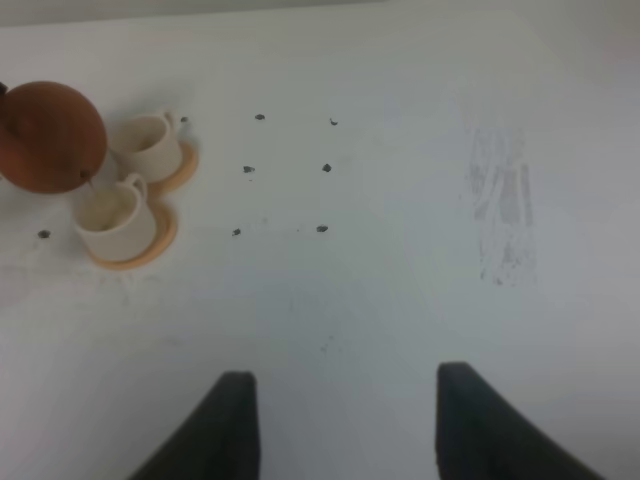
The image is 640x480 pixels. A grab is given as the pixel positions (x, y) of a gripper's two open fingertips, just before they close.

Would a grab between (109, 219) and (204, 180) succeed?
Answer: No

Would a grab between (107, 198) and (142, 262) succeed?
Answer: Yes

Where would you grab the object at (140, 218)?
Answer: [[73, 250], [162, 204]]

